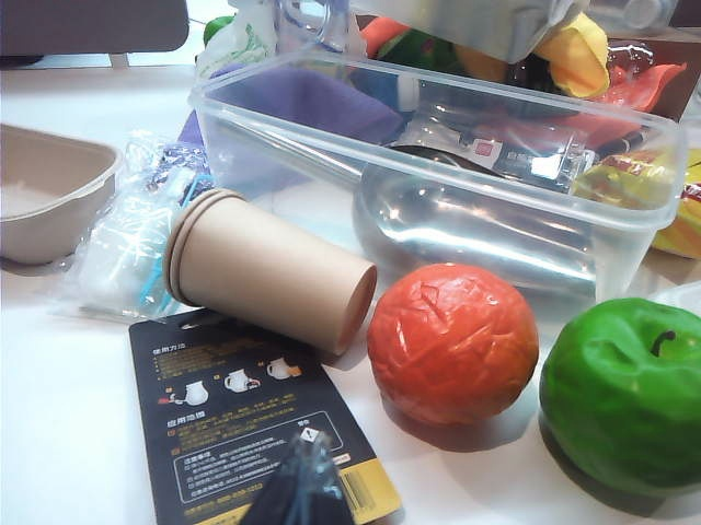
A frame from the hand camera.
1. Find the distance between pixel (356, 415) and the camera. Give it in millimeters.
250 mm or so.
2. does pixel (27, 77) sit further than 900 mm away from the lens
No
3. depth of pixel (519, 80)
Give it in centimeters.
Depth: 44.3 cm.
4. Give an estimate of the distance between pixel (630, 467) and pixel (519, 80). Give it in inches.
The distance is about 13.9 in.
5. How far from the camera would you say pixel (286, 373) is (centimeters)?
The depth is 26.3 cm.
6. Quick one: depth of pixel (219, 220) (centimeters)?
Maybe 26.3 cm.
